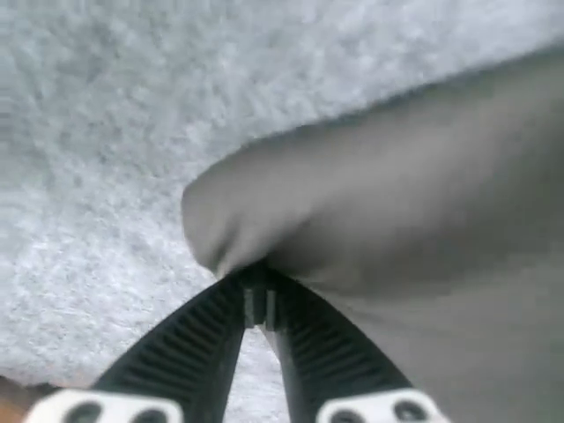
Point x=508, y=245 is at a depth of 11.5 centimetres.
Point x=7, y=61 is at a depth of 10.6 centimetres.
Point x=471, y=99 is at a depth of 9.6 centimetres.
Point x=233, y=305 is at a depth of 11.1 centimetres.
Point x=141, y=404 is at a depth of 7.3 centimetres.
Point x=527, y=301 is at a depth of 12.8 centimetres.
